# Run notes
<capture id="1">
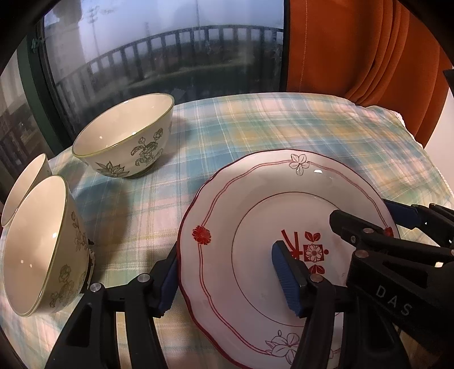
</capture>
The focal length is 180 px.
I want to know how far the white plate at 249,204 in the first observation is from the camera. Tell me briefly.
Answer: It's roughly 13.7 cm from the lens.
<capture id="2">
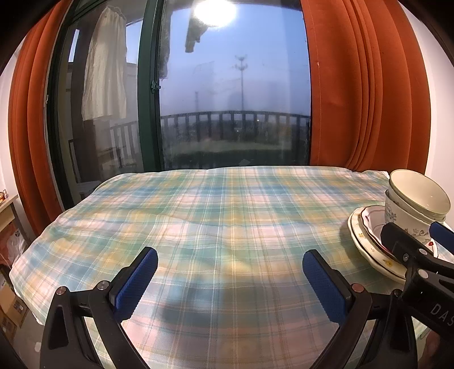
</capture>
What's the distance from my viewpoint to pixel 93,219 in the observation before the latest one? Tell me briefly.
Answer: I'd estimate 14.9 cm.
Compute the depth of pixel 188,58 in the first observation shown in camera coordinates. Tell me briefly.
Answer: It's 33.9 cm away.
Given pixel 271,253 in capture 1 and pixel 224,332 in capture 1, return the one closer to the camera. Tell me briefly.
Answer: Pixel 224,332 in capture 1 is nearer.
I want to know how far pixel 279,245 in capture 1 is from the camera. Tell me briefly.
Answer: Around 10.7 cm.
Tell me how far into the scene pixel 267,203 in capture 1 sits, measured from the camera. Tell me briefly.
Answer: 14.2 cm, roughly.
